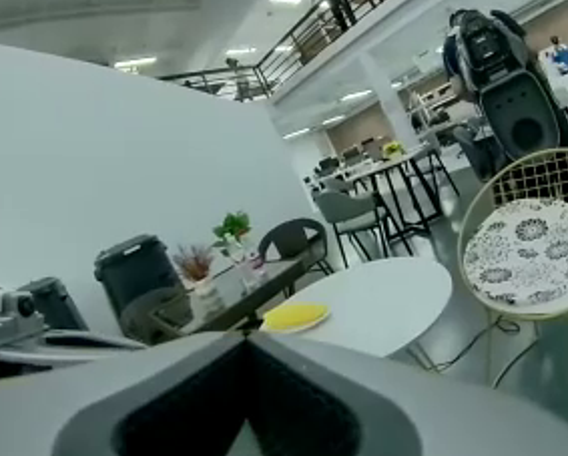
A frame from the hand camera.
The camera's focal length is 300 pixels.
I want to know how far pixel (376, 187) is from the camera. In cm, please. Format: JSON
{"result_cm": 287.3}

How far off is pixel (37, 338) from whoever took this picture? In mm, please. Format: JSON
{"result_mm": 186}

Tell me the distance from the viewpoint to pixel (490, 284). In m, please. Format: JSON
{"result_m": 0.812}

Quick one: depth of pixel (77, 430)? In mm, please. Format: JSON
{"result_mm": 44}

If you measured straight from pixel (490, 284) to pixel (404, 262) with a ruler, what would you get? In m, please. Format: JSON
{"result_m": 0.271}

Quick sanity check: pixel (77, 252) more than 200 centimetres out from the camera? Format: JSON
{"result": true}

